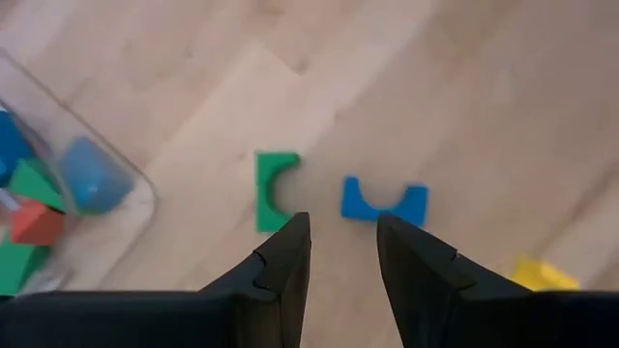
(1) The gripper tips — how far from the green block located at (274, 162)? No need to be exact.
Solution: The gap is 13 centimeters.
